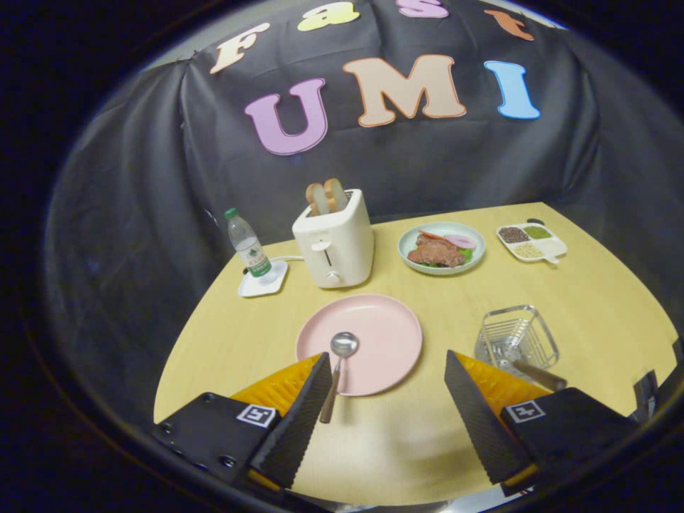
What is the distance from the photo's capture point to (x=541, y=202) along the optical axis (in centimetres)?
63.4

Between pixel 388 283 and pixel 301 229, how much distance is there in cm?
21.8

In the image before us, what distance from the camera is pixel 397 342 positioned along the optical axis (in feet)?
1.101

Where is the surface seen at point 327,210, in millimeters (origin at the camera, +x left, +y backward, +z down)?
(34, -493, -112)

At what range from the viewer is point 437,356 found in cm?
29.5

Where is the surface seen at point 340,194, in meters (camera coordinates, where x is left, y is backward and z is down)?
(0.007, -0.512, -0.161)

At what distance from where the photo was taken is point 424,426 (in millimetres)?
203

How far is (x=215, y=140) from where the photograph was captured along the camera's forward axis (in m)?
0.685

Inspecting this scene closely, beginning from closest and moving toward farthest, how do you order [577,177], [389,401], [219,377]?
[389,401], [219,377], [577,177]

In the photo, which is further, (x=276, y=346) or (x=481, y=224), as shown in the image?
(x=481, y=224)

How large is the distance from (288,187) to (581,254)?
0.936 m

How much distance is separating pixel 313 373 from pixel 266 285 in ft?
1.662

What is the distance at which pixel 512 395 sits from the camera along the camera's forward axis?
0.211 feet

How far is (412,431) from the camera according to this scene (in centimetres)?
20.2

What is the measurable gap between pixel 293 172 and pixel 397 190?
36.3 cm

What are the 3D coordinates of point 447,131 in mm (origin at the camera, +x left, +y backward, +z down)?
(-303, -583, -462)

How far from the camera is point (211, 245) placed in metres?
0.897

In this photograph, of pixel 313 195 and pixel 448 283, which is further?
pixel 313 195

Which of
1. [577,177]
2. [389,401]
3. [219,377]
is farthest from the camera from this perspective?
[577,177]

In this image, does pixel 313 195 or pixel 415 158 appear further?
pixel 415 158

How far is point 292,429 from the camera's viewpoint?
0.222 ft

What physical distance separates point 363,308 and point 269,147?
674mm

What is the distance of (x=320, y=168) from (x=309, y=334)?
1.956 feet
